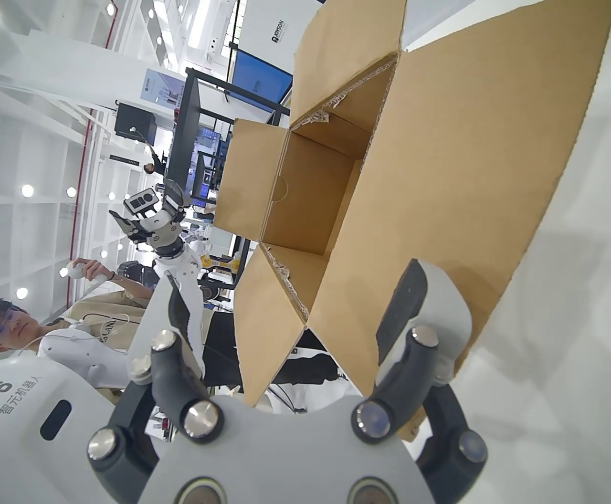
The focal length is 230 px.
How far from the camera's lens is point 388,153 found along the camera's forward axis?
5.79 inches

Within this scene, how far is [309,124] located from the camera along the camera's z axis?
37.2 cm

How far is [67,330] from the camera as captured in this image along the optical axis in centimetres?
49.3

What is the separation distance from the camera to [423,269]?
88 millimetres

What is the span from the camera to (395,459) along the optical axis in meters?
0.05

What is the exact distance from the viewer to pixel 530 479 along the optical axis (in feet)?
0.50

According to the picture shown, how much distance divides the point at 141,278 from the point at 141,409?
6.262 feet

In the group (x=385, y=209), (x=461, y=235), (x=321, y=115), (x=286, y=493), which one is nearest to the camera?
(x=286, y=493)

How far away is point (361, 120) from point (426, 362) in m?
0.32

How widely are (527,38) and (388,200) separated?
0.318ft

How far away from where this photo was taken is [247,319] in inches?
13.57

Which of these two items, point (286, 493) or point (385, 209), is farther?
point (385, 209)

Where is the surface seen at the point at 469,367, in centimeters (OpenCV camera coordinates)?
(16.8, 11.5, 22.0)

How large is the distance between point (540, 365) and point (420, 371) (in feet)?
0.65

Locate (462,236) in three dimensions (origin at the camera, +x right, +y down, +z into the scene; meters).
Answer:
(0.074, -0.007, 0.103)

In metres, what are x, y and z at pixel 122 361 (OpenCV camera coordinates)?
(-0.437, 0.265, 0.535)

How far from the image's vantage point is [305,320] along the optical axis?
23.6 centimetres

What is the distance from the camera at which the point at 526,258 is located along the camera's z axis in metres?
0.19

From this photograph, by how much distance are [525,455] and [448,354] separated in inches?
8.11

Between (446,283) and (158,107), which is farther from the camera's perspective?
(158,107)

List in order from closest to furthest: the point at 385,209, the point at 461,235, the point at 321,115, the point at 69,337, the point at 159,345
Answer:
the point at 159,345 → the point at 461,235 → the point at 385,209 → the point at 321,115 → the point at 69,337

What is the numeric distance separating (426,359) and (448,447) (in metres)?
0.02

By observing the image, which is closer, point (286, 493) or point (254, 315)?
point (286, 493)
